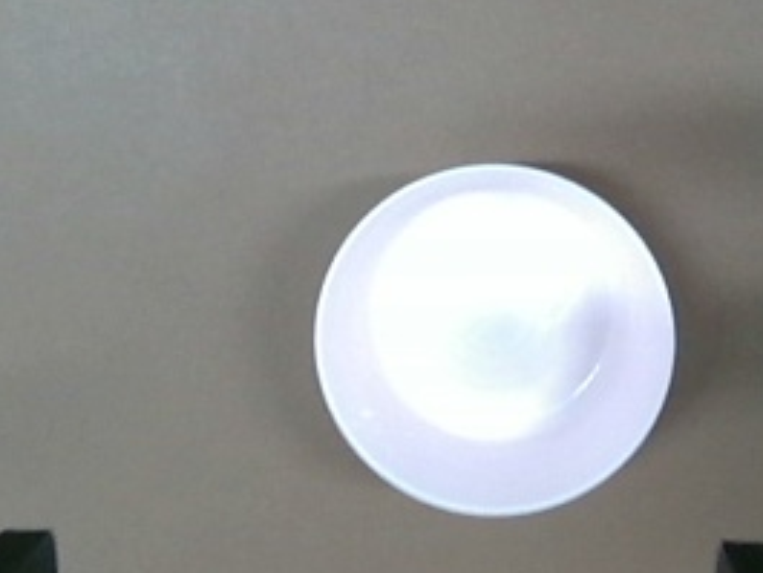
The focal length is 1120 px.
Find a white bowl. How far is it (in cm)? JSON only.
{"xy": [496, 312], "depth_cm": 41.2}
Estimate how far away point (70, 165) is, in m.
0.415
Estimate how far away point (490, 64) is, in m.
0.406
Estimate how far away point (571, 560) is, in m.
0.423
